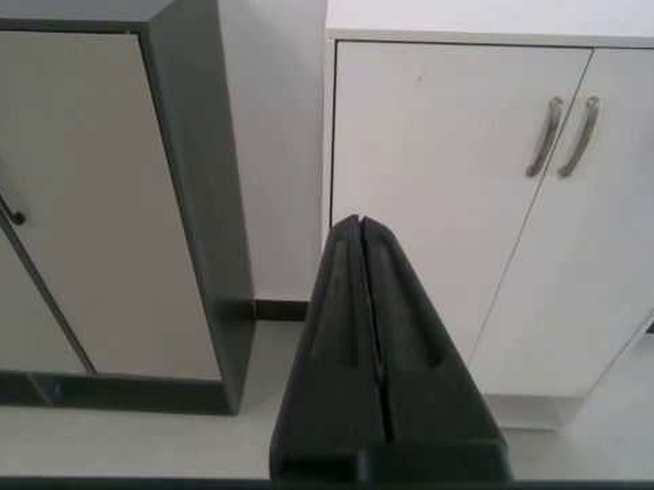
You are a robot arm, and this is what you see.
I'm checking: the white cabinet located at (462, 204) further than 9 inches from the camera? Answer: Yes
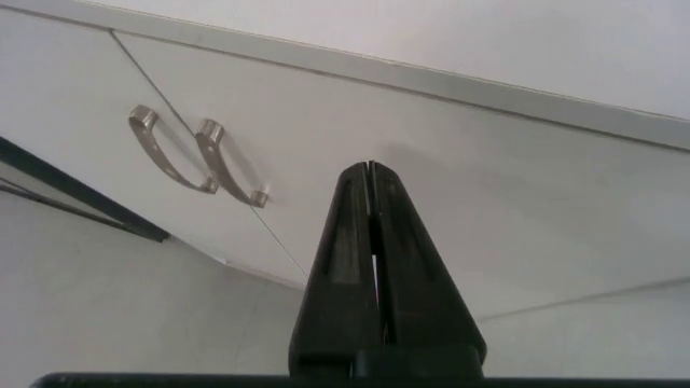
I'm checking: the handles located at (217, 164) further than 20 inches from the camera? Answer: No
